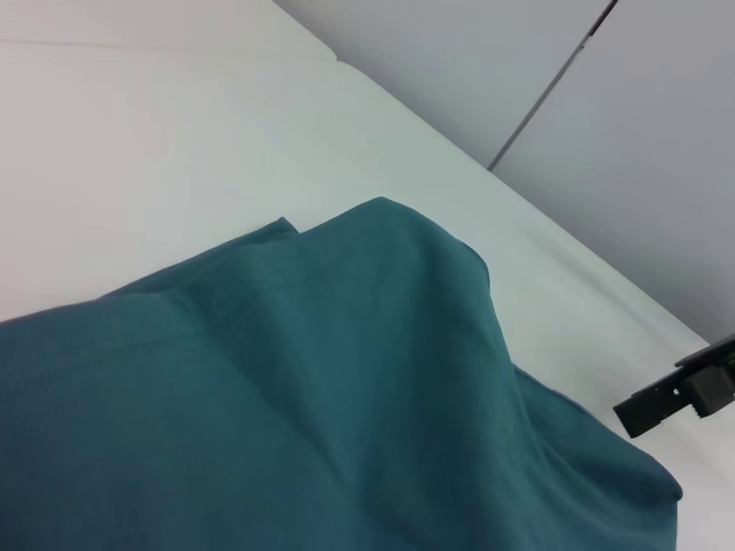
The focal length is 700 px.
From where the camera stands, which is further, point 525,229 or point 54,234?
point 525,229

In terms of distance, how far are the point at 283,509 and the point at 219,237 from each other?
16.1cm

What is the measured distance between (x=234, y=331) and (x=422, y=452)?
0.319 feet

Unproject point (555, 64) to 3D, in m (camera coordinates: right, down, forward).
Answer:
(0.196, -0.217, 0.709)

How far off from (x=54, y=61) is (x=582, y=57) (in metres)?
0.496

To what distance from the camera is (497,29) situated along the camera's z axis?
72.4cm

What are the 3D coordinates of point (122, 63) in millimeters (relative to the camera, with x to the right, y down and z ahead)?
(-156, -142, 462)

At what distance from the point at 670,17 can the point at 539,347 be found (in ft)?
1.248

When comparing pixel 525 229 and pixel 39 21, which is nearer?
pixel 39 21

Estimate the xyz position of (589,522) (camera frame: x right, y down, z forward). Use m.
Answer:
(0.107, 0.114, 0.330)

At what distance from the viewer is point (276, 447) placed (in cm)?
27.0

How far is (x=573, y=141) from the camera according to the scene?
2.365 ft

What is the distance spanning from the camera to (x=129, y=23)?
0.521 meters

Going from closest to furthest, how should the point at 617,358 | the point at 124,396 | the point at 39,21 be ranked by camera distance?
the point at 124,396, the point at 39,21, the point at 617,358

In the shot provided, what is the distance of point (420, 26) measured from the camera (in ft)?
2.488

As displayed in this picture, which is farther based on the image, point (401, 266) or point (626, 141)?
point (626, 141)

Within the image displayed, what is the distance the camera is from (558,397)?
1.319ft

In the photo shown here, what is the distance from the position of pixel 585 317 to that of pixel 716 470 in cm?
14.2

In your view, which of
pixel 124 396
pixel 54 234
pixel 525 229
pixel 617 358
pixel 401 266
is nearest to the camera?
pixel 124 396

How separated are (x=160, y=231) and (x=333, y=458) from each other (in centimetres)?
14.2

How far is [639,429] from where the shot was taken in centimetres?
42.0

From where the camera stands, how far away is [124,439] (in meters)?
0.232

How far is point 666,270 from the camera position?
2.348ft
